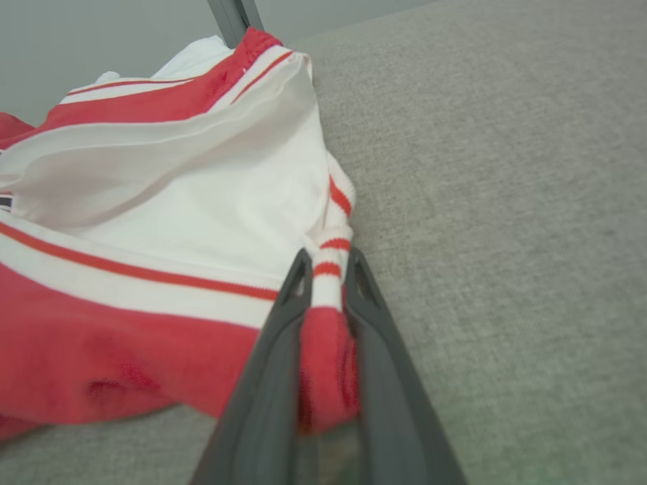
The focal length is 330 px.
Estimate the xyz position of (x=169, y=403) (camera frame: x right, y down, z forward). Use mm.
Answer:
(-42, 44, 90)

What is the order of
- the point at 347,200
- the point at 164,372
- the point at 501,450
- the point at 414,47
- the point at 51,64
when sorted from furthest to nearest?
the point at 51,64, the point at 414,47, the point at 347,200, the point at 164,372, the point at 501,450

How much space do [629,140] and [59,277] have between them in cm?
19.9

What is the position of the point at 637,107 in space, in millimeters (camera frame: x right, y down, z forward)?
(118, -51, 115)

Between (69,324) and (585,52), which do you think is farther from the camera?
(585,52)

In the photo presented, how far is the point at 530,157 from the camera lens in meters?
0.112

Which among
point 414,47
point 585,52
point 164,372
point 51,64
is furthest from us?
point 51,64

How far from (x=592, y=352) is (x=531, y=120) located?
0.295 ft

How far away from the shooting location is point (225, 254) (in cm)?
10.9

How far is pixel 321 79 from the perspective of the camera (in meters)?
0.183

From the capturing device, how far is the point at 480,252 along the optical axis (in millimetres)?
94

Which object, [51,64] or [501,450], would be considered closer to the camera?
[501,450]

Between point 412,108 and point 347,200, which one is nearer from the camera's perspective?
point 347,200

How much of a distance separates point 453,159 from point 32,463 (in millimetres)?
160

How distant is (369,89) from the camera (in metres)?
0.164

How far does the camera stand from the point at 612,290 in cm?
8.0

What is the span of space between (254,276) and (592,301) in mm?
91

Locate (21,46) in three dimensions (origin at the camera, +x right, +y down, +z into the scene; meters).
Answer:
(-0.462, -0.300, 0.491)

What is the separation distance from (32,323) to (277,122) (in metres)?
0.109

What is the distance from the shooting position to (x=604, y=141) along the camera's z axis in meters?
0.109

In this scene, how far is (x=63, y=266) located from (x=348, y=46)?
0.194m

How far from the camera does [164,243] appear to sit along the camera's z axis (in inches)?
4.58

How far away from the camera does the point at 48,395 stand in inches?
3.61
